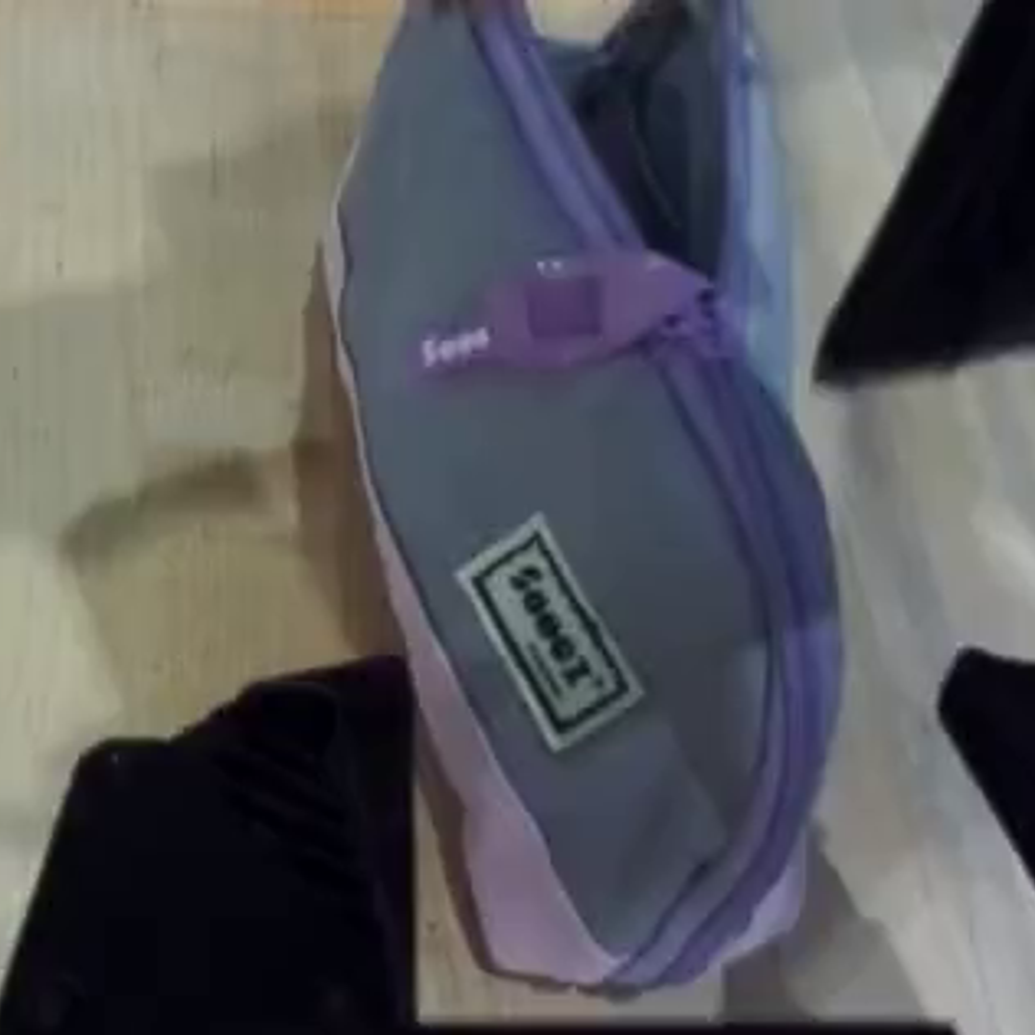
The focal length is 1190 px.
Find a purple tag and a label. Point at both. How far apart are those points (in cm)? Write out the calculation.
Purple tag: pixel (568, 312), depth ≈ 20.0 cm
Label: pixel (545, 633), depth ≈ 21.7 cm
Difference in the image plane ≈ 5.4 cm
Depth difference = 21.7 - 20.0 = 1.7 cm
Total distance = sqrt(difference in the image plane^2 + depth difference^2) = sqrt(5.4^2 + 1.7^2) = 5.7 cm
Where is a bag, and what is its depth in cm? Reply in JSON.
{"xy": [555, 240], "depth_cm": 20.6}
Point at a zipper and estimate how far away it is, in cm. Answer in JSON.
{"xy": [692, 348], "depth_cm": 19.6}
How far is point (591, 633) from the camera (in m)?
0.212
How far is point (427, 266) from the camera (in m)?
0.234
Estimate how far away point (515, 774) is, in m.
0.220
